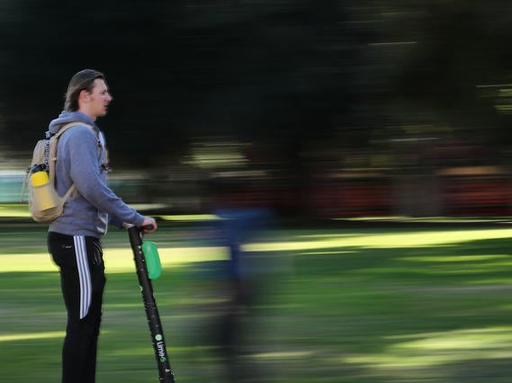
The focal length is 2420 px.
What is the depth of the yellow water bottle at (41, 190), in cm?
1082.0
